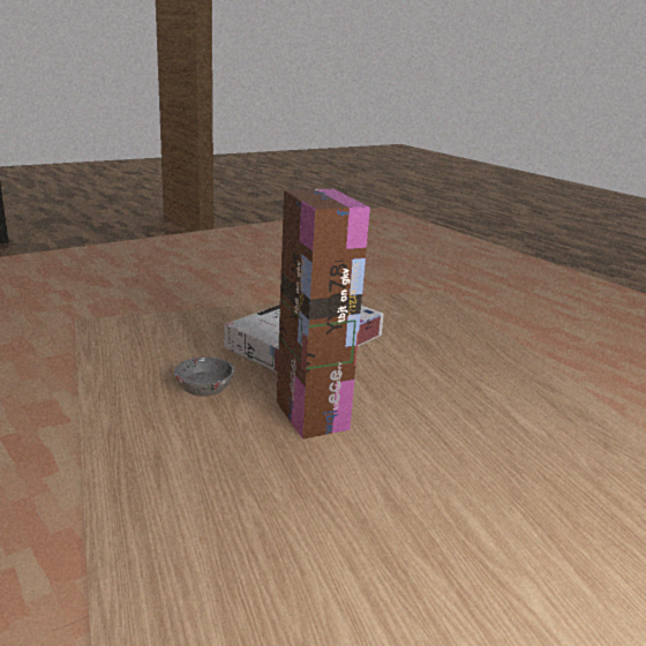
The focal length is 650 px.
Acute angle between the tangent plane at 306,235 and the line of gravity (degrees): 0°
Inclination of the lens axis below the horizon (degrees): 23°
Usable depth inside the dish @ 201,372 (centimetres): 1.2 cm
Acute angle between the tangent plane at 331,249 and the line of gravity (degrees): 0°
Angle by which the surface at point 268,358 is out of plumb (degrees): 0°
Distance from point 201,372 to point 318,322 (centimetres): 16.6 cm
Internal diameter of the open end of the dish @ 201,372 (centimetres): 4.8 cm
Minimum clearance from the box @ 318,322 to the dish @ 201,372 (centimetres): 4.3 cm
